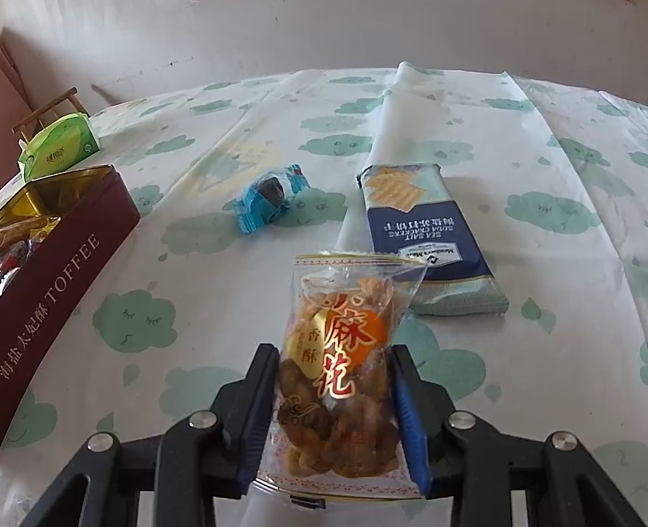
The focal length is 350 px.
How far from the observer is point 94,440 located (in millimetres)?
64

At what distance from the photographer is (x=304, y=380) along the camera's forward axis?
107 mm

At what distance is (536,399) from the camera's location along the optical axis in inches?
4.73

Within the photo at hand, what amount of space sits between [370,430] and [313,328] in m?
0.039

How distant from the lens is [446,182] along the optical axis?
0.237 metres

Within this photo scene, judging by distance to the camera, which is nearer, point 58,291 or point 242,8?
point 58,291

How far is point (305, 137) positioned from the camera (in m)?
0.321

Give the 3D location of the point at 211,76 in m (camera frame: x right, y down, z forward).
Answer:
(-0.458, -0.753, 1.226)

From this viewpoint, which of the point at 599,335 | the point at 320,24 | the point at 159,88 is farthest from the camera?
the point at 159,88

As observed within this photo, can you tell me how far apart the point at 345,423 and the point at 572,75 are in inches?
50.51

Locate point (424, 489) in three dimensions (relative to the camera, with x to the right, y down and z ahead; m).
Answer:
(0.022, 0.051, 0.064)

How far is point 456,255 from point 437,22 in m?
1.080

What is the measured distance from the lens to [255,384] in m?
0.093

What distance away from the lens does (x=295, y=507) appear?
107 mm

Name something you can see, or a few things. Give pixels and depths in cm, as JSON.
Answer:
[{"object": "cloud-print tablecloth", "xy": [595, 266], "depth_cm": 16.1}, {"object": "blue wrapped sweet", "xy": [270, 200], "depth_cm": 22.0}, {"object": "green tissue pack", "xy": [61, 148], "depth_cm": 38.6}, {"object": "blue cracker pack", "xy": [418, 231], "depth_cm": 17.9}]

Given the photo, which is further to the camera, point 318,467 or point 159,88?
point 159,88

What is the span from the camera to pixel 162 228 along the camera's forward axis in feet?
0.812

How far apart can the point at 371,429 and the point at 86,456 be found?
77 mm
